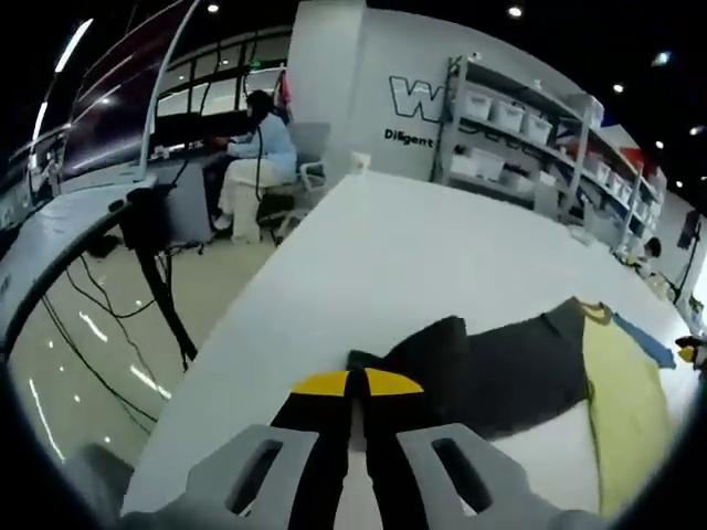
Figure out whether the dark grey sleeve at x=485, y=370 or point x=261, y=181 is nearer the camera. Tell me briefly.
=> The closer one is the dark grey sleeve at x=485, y=370.
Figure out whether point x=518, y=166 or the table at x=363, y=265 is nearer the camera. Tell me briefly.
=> The closer one is the table at x=363, y=265.
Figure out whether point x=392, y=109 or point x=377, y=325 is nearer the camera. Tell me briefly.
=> The closer one is point x=377, y=325.
